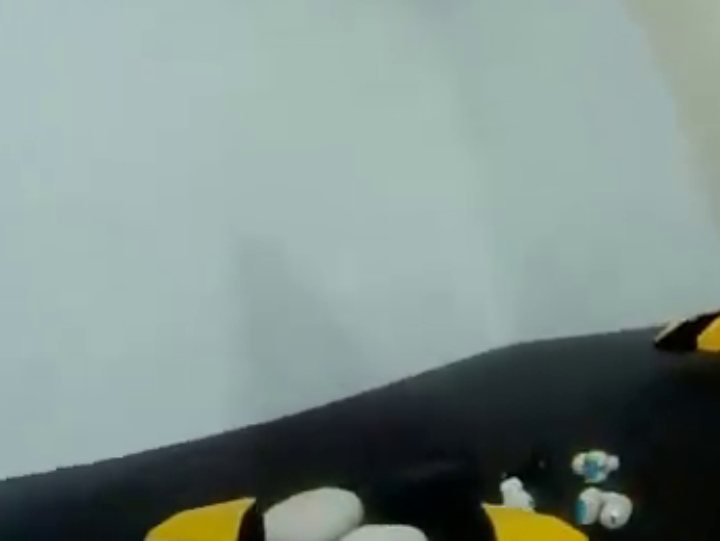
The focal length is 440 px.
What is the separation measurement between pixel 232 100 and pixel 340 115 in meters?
0.208

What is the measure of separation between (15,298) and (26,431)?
6.96 inches

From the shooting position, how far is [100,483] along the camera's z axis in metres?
0.361

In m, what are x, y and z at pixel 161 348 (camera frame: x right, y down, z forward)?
(-0.277, 0.104, 0.562)

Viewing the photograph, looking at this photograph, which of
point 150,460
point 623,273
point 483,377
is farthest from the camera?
point 623,273

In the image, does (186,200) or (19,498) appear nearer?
(19,498)

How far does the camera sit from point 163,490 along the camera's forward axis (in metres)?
0.331

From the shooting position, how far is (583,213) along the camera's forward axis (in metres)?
0.764

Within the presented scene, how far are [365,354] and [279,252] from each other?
0.221m

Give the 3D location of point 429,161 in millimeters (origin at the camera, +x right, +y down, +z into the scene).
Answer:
(143, -228, 889)

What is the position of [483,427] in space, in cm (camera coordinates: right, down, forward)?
(10.9, 13.7, 35.9)

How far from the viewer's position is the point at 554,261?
0.824 m

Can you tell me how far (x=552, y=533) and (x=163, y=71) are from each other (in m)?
0.763

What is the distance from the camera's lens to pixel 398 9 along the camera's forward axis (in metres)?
0.936

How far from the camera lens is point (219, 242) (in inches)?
25.00

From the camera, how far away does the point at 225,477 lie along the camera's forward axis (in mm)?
349

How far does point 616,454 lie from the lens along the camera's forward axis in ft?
0.729

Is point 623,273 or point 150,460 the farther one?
point 623,273

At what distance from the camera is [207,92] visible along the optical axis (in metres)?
0.659

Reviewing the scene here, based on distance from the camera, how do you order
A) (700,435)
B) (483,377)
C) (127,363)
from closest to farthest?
(700,435) < (127,363) < (483,377)

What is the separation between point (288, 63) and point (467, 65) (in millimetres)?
426

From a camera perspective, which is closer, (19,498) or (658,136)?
(19,498)

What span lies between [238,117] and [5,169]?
38.6 cm
